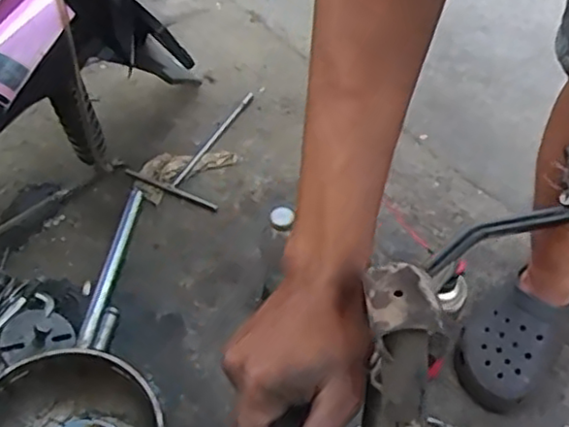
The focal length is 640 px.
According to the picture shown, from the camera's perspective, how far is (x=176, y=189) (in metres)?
1.136

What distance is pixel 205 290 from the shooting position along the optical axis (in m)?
1.004

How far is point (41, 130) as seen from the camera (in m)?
1.241

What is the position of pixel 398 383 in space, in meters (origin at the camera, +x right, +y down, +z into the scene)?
(0.055, 0.083, 0.316)

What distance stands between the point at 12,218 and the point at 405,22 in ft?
2.969

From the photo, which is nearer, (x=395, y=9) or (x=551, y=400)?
(x=395, y=9)

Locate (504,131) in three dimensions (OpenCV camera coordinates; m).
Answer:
(0.399, -0.150, 1.211)

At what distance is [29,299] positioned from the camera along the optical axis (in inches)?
38.72

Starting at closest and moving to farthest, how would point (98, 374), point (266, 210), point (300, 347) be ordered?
point (300, 347) < point (98, 374) < point (266, 210)

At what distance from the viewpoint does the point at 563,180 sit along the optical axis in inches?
16.57

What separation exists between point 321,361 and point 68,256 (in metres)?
0.804

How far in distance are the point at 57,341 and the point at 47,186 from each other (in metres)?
0.346

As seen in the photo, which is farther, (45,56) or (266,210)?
(266,210)

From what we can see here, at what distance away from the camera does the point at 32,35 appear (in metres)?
0.750

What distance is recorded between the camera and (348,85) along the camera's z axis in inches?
14.41

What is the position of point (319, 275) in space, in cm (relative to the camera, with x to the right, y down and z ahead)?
(1.9, 3.6, 37.6)

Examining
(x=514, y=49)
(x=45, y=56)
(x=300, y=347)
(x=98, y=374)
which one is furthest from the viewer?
(x=514, y=49)

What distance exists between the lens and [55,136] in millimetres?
1252

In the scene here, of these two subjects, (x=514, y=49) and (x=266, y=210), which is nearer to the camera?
(x=266, y=210)

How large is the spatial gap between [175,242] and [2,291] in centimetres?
29.0

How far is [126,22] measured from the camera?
2.574 feet

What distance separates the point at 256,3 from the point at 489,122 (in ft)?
2.019

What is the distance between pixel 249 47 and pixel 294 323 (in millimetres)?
1119
